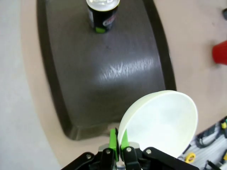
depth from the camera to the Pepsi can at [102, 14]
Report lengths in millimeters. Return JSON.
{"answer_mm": 174}
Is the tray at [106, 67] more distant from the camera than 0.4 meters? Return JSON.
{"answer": false}
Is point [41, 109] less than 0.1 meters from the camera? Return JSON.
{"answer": false}
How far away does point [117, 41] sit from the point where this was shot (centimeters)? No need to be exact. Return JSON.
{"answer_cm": 28}
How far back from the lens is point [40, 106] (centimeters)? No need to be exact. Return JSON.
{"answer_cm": 27}
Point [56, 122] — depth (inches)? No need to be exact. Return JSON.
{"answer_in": 11}
